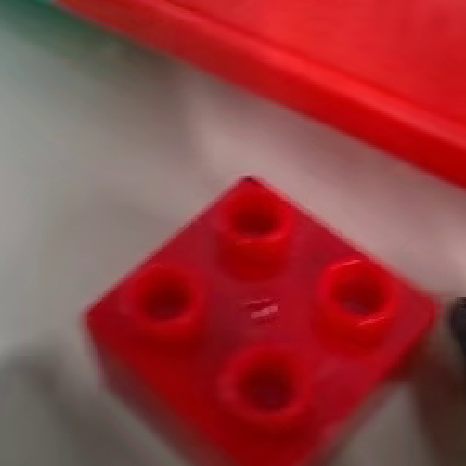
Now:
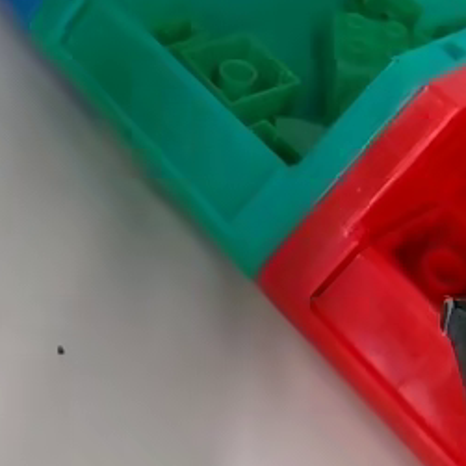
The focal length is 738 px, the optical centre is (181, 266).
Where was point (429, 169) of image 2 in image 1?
out of view
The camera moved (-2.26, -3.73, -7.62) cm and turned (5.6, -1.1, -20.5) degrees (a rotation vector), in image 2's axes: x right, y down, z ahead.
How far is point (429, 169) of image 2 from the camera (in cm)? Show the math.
In image 1: out of view, so can't triangulate
Depth ≈ 18.3 cm
